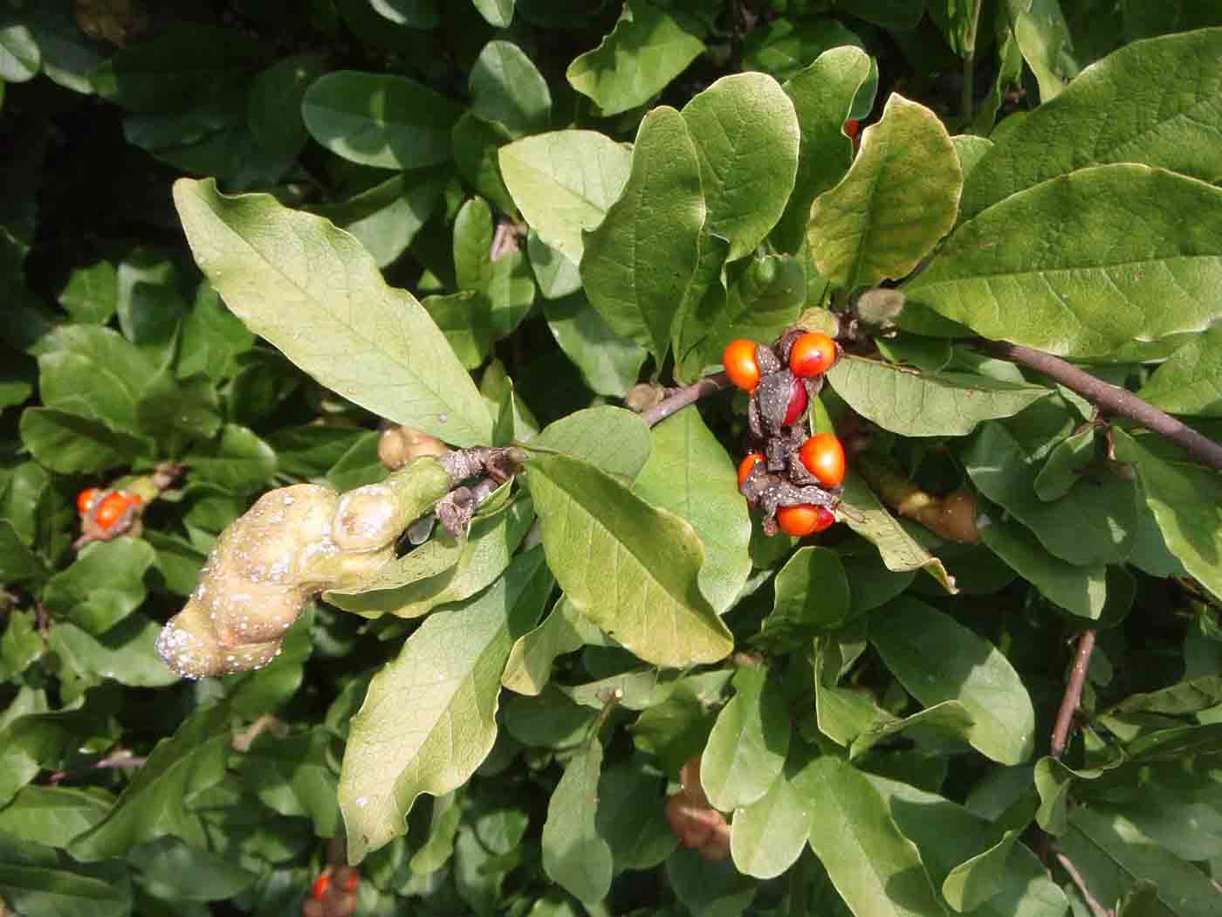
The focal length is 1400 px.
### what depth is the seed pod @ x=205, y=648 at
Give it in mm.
238 mm

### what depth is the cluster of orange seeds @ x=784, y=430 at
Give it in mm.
261 mm

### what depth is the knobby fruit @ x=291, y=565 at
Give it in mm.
232 mm

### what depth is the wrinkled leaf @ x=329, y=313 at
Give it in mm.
262 mm

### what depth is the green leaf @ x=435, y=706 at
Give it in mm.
264 mm

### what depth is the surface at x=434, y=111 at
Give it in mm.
344 mm

